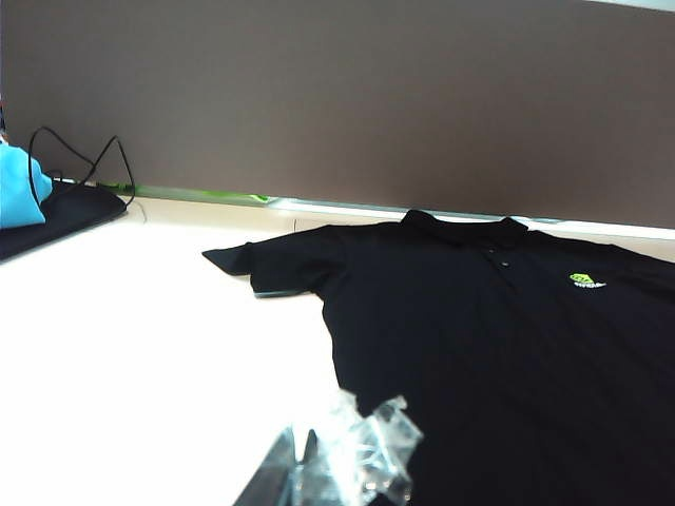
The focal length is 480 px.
the surface at (436,115) camera depth: 0.711 m
the surface at (118,292) or the surface at (307,400) nearer camera: The surface at (307,400)
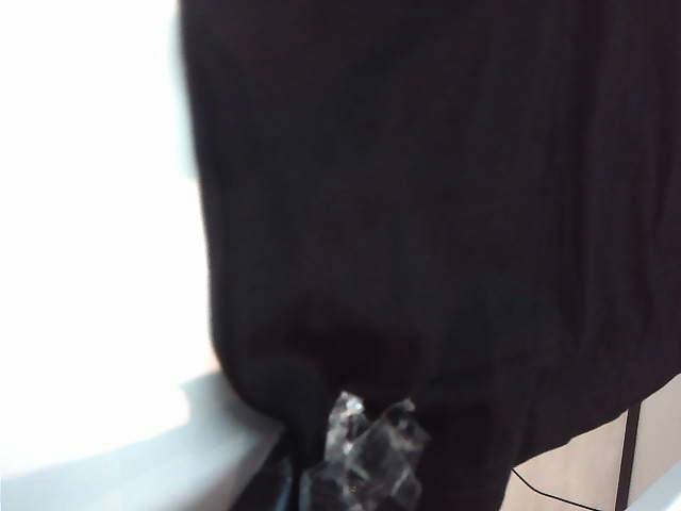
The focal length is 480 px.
the surface at (6,142) camera depth: 0.075 m
the surface at (586,300) or the surface at (161,380) nearer camera: The surface at (161,380)
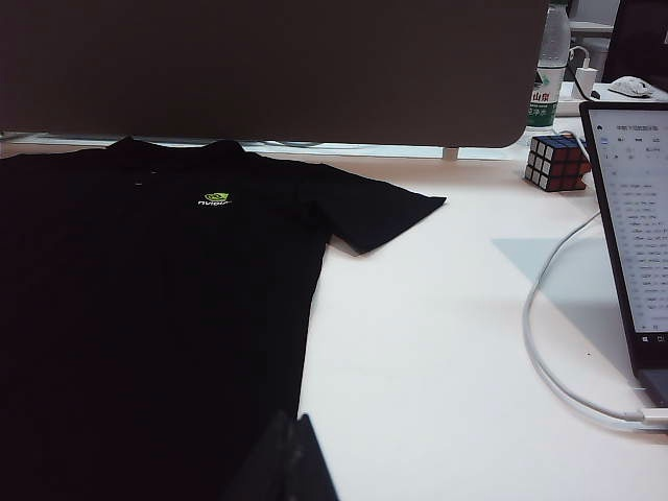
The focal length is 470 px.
the surface at (126,261) camera depth: 0.439 m
the surface at (296,92) or the surface at (94,443) nearer camera: The surface at (94,443)
